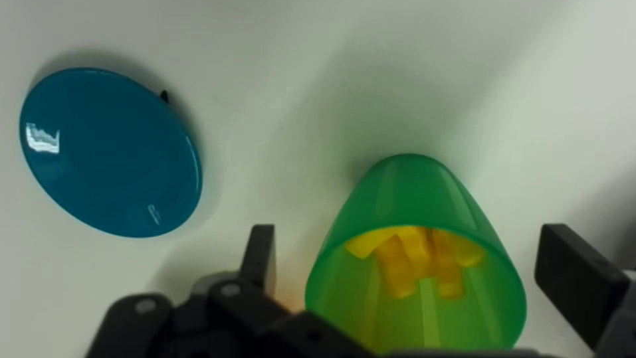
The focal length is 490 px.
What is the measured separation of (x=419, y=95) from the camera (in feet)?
0.71

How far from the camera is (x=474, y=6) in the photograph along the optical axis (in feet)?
0.64

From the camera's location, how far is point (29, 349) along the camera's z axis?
34.9 centimetres

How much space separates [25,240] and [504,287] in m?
0.27

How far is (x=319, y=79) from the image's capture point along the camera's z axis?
0.22 m

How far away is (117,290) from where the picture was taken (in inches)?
12.02

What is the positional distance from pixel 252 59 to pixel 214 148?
0.05 metres

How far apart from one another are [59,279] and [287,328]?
10.59 inches

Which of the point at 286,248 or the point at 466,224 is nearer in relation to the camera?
the point at 466,224

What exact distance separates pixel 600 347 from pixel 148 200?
221mm

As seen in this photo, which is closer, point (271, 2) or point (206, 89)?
point (271, 2)

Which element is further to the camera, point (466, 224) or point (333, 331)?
point (466, 224)

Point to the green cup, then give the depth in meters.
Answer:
(407, 190), 0.186 meters

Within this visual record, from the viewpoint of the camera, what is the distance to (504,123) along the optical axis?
0.22m

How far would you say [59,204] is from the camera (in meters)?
0.27

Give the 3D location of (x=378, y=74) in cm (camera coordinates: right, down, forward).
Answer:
(2.6, -4.6, 21.3)

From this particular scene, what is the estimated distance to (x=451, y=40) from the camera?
202 mm

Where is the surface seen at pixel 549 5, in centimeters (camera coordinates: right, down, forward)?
(9.0, -6.7, 19.0)

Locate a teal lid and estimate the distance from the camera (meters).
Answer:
[111, 152], 0.246 meters
